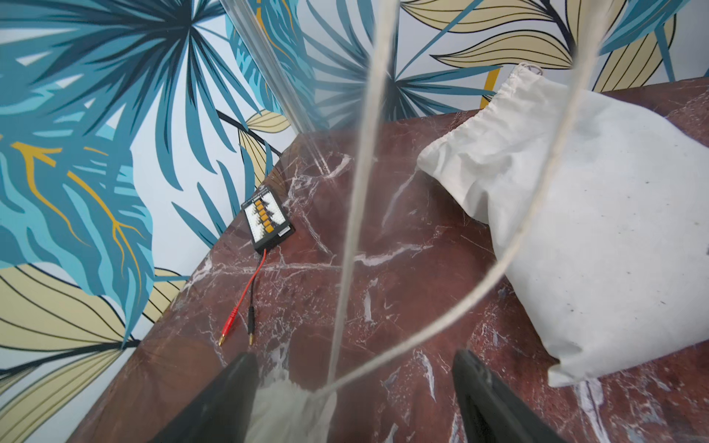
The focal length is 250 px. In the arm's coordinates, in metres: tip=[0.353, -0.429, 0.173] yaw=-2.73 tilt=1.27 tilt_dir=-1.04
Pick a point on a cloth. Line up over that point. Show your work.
Cloth: pixel (609, 270)
Going straight down, the gripper lands at: (425, 425)
Error right in the image ≈ 0.143 m
Error up in the image ≈ 0.061 m
Image right, in the arm's axes = (cos(yaw), sin(yaw)) = (cos(-2.73), sin(-2.73)) = (-0.916, -0.400)
Image up, in the arm's axes = (-sin(yaw), cos(yaw)) = (0.400, -0.916)
Move = error right × image right + error up × image up = 0.143 × (-0.916, -0.400) + 0.061 × (0.400, -0.916) = (-0.107, -0.113) m
New position = tip + move = (0.353, -0.429) + (-0.107, -0.113) = (0.246, -0.542) m
Length of the move = √((-0.107)² + (-0.113)²) = 0.156 m
Lined up before moving (within 0.02 m)? 0.156 ≥ 0.02, so no
